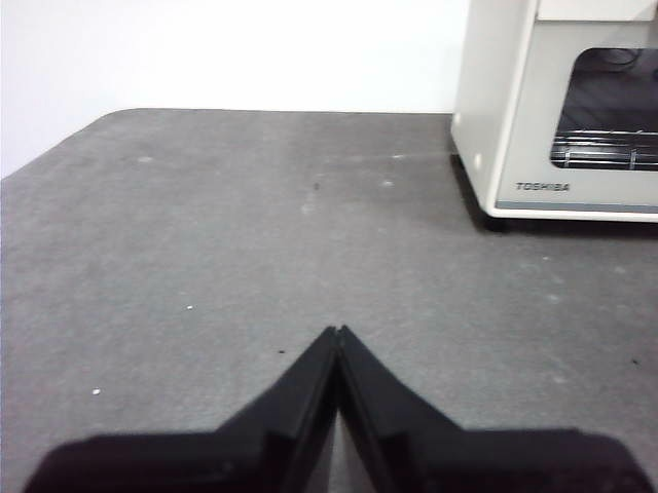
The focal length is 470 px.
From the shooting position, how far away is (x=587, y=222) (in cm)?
42.8

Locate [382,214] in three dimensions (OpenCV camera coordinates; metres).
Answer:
(0.044, -0.031, 0.440)

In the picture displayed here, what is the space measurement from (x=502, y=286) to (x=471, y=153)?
149mm

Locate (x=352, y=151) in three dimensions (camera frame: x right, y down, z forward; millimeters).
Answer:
(19, -118, 575)

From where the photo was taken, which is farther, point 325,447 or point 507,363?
point 507,363

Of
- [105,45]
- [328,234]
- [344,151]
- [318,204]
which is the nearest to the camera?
[328,234]

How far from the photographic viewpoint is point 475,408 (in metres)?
0.255

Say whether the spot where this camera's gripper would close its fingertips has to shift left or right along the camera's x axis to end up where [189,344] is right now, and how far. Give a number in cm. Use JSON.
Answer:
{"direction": "left", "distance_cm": 9.4}

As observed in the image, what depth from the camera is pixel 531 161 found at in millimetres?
359

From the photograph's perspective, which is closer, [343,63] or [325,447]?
[325,447]

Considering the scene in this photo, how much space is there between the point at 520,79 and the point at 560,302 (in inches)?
6.25

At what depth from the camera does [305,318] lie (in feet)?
1.034

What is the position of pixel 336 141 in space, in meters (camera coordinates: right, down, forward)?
(0.000, -0.137, 0.603)

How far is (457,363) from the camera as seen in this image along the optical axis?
28.3 centimetres

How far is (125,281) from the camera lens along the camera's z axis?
1.147ft

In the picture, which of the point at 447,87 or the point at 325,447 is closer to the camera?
the point at 325,447

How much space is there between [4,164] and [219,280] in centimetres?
64.3

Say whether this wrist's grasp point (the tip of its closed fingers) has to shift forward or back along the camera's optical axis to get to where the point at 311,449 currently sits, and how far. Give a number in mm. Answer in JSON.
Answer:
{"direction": "back", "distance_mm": 38}

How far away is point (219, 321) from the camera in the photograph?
0.312 meters

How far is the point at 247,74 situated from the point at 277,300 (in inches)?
18.37

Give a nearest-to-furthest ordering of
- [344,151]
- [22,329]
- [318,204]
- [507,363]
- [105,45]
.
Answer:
1. [507,363]
2. [22,329]
3. [318,204]
4. [344,151]
5. [105,45]

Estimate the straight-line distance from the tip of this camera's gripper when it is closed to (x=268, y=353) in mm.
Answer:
174

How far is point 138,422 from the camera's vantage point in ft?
0.810

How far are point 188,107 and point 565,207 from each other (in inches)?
22.08

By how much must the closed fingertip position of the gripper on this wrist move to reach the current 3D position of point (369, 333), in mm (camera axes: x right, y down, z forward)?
(20, 27, 181)

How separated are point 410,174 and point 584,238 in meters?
0.189

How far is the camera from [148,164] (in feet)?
1.762
